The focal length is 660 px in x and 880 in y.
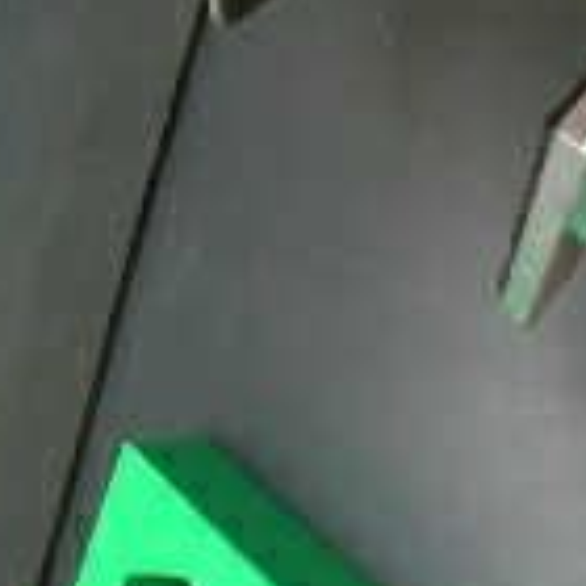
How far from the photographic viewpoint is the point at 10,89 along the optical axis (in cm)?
28.9

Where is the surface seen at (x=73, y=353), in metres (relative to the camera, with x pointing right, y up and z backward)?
(-0.101, -0.021, -0.311)

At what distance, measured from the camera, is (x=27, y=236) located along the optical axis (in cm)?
29.9

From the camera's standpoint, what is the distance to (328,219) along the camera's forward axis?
0.270 metres

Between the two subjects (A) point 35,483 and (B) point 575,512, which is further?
(A) point 35,483

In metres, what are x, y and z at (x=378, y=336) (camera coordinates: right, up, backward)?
(0.034, -0.013, -0.254)

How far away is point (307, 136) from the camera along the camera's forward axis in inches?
10.99

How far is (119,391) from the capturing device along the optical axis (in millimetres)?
316

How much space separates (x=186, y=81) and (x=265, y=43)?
4.5 cm

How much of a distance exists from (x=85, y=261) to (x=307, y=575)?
153mm

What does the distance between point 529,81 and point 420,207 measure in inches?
2.09

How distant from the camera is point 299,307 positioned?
27.3cm

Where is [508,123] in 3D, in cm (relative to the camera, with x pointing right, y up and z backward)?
(8.0, 4.7, -23.7)

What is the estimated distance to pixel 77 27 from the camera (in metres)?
0.293

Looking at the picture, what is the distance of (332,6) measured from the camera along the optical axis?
279 millimetres

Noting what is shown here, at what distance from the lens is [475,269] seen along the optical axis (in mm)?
238

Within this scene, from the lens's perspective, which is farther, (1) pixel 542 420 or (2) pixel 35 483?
(2) pixel 35 483

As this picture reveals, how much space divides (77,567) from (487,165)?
23.1 cm

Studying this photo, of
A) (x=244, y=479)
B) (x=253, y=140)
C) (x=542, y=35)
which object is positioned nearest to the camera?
(x=542, y=35)

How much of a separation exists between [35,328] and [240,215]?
0.334 feet

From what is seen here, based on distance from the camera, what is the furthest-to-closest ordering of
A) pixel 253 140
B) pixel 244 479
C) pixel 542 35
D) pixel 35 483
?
pixel 35 483 → pixel 253 140 → pixel 244 479 → pixel 542 35

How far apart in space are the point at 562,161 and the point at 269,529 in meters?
0.169

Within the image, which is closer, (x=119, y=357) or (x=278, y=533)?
(x=278, y=533)
